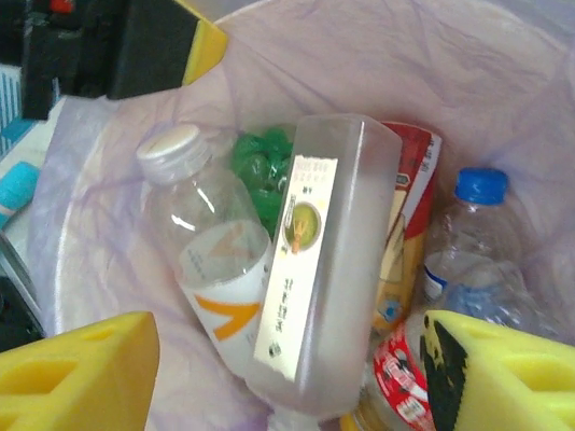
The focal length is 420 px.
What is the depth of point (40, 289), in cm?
20.1
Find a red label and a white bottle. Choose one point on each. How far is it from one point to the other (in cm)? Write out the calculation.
Red label: pixel (402, 381), depth ≈ 24.1 cm
White bottle: pixel (201, 214), depth ≈ 25.3 cm
Gap in the image plane ≈ 15.0 cm
Depth gap = 25.3 - 24.1 = 1.2 cm
Distance = √(gap in the image plane² + depth gap²) = √(15.0² + 1.2²) = 15.0 cm
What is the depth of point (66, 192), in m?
0.21
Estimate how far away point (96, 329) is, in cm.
8.1
